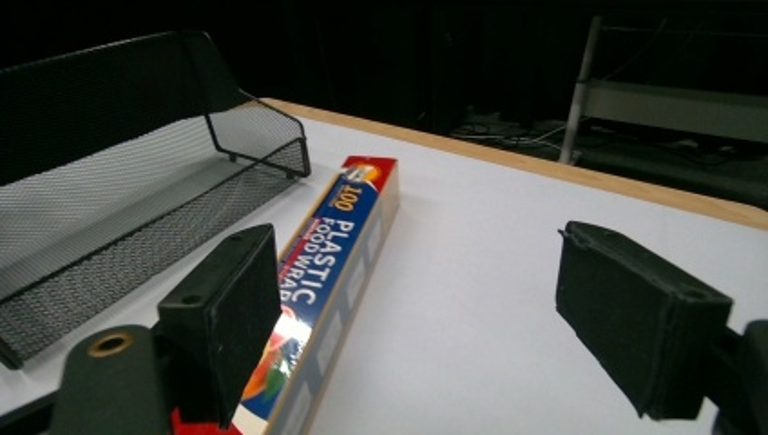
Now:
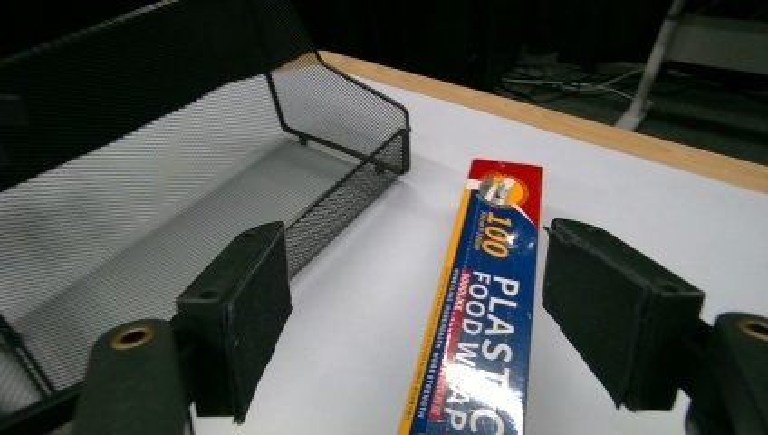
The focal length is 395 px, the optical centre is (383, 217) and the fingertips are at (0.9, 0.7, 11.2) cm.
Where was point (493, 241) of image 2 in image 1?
[344, 201]
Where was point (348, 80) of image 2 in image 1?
[266, 107]
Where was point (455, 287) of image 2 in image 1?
[307, 227]
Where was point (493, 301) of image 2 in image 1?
[331, 234]
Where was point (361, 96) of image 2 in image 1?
[270, 115]
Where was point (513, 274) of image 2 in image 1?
[351, 219]
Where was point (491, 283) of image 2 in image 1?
[334, 224]
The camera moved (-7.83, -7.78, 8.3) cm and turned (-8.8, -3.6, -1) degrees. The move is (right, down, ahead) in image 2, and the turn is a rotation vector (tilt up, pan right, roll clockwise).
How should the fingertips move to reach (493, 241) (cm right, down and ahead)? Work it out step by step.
Match in image 1: (344, 201)
Lens distortion: small
Without the rotation = (344, 201) rotated by (8.8, 3.6, 1) degrees = (369, 139)
Parallax in x = 369 - 493 = -124 px
Pixels from centre = 369 - 383 = -14 px
Depth = (focal length * move right - pixels from centre * move ahead) / parallax = (395 * (-7.83) - (-14) * 8.3) / (-124) = (-3092.85 - (-116.2)) / (-124) = -2976.65 / (-124) = 24.0 cm
Right of the camera = (x - centre x) * depth / focal length = (493 - 383) * 24.0 / 395 = 6.7 cm
Down from the camera = (y - centre y) * depth / focal length = (241 - 217) * 24.0 / 395 = 1.5 cm
From the fingertips = (right, down, depth) - fingertips = (6.7, 1.5, 24.0) - (0.9, 0.7, 11.2) = (5.8, 0.8, 12.8) cm
Between the fingers? no
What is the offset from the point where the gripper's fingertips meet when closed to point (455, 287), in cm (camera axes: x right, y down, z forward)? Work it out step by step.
Match in image 1: (307, 227)
Lens distortion: small
Without the rotation = (307, 227) rotated by (8.8, 3.6, 1) degrees = (332, 165)
Parallax in x = 332 - 455 = -123 px
Pixels from centre = 332 - 383 = -51 px
Depth = (focal length * move right - pixels from centre * move ahead) / parallax = (395 * (-7.83) - (-51) * 8.3) / (-123) = (-3092.85 - (-423.3)) / (-123) = -2669.55 / (-123) = 21.7 cm
Right of the camera = (x - centre x) * depth / focal length = (455 - 383) * 21.7 / 395 = 4.0 cm
Down from the camera = (y - centre y) * depth / focal length = (287 - 217) * 21.7 / 395 = 3.8 cm
From the fingertips = (right, down, depth) - fingertips = (4.0, 3.8, 21.7) - (0.9, 0.7, 11.2) = (3.1, 3.1, 10.5) cm
Between the fingers? no
